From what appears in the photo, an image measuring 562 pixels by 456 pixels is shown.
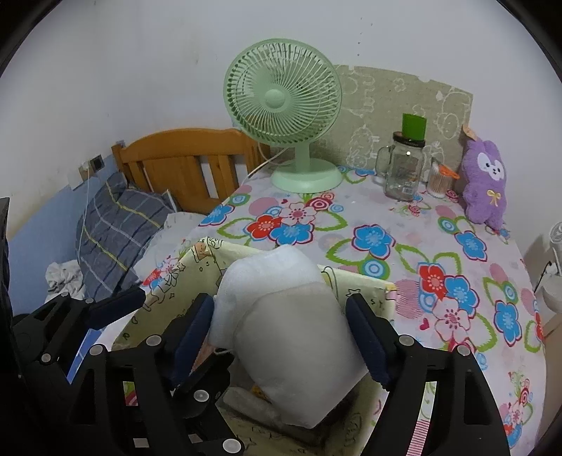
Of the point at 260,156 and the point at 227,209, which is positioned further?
the point at 260,156

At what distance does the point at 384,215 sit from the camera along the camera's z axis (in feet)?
1.242

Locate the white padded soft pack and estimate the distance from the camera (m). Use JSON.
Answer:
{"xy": [291, 333], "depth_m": 0.094}

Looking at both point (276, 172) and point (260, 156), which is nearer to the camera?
point (276, 172)

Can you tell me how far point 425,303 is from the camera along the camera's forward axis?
23.1 cm

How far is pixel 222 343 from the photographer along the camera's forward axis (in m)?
0.102

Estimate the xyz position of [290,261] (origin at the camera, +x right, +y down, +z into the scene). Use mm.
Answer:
(6, 12, 120)

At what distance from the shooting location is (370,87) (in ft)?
1.281

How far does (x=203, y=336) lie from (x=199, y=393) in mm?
28

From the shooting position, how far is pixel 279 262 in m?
0.118

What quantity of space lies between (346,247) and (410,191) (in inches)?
8.43

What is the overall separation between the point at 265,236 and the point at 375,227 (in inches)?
7.64

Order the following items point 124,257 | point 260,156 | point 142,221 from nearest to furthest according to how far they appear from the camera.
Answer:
point 260,156
point 124,257
point 142,221

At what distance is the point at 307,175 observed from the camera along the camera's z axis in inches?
18.62

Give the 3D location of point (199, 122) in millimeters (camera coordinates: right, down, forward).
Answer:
(-276, -409, 632)

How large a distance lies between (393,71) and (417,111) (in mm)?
115

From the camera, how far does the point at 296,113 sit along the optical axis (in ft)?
1.031

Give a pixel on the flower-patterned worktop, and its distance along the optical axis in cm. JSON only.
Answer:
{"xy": [386, 228], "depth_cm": 35.1}

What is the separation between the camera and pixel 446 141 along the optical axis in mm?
381
